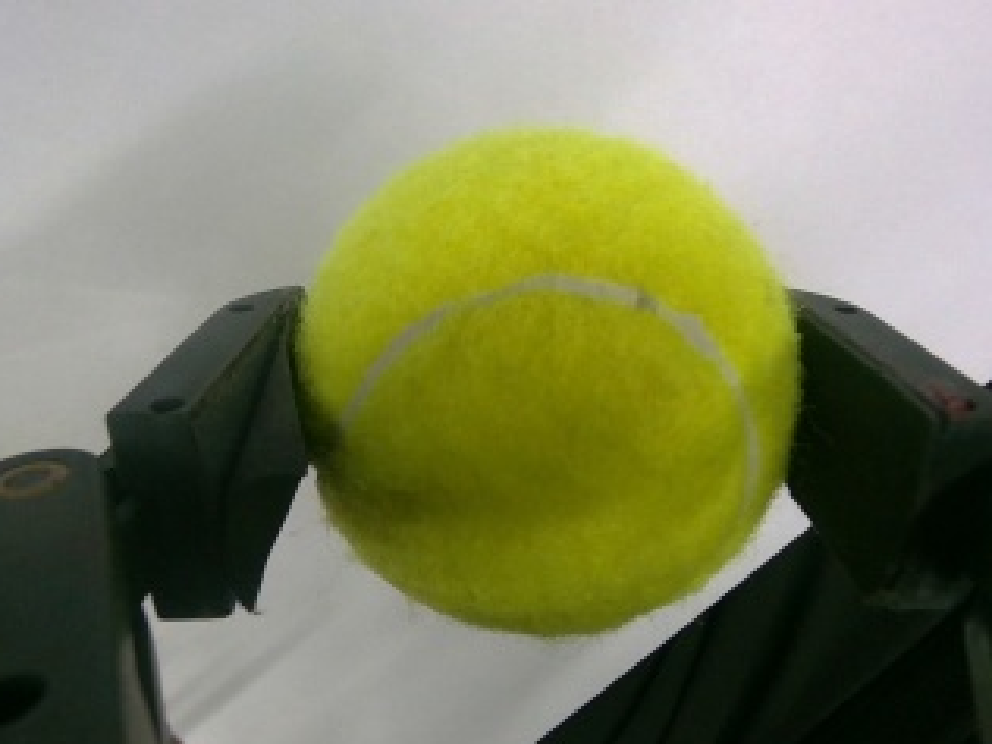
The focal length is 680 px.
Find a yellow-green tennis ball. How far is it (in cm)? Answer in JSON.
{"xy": [547, 334], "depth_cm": 7.6}
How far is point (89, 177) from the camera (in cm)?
14.3
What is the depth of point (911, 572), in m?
0.079
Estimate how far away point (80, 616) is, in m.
0.054
